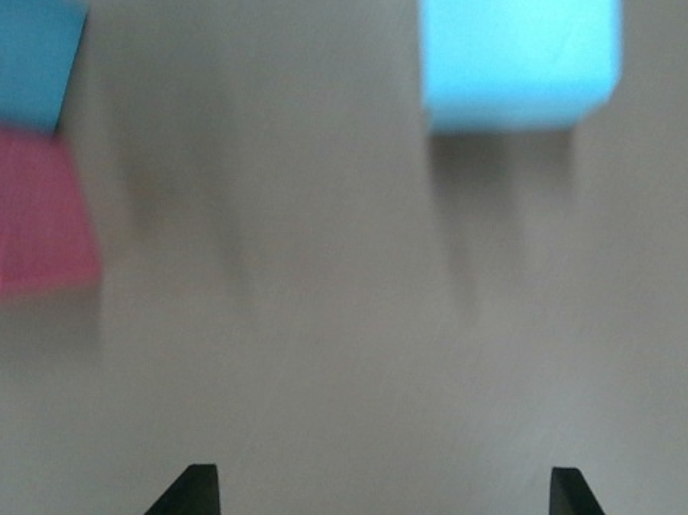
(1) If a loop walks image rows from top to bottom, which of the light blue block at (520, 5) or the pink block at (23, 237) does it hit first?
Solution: The light blue block.
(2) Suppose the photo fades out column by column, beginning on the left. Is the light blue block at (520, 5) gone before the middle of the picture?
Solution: No.
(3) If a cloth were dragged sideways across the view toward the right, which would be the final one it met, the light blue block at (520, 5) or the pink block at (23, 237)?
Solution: The light blue block.
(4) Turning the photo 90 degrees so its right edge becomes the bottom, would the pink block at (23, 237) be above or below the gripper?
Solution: Above.
